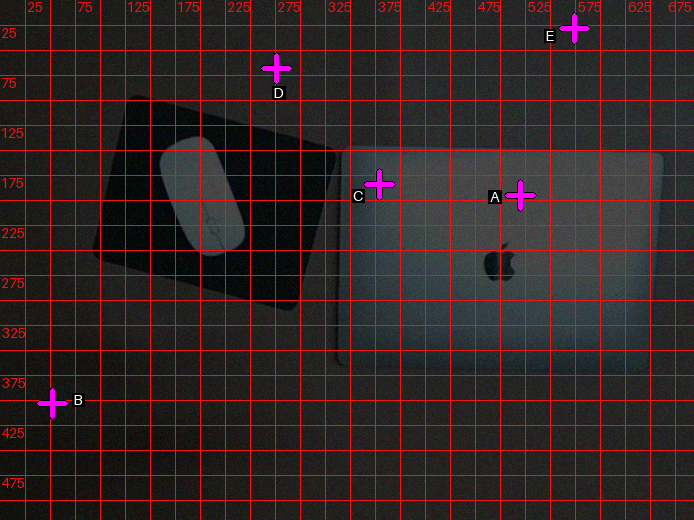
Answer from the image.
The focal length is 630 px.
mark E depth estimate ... 60.1 cm
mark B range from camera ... 61.7 cm
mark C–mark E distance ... 23.1 cm
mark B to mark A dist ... 50.8 cm
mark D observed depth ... 60.5 cm
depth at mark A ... 60.0 cm
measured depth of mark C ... 60.0 cm
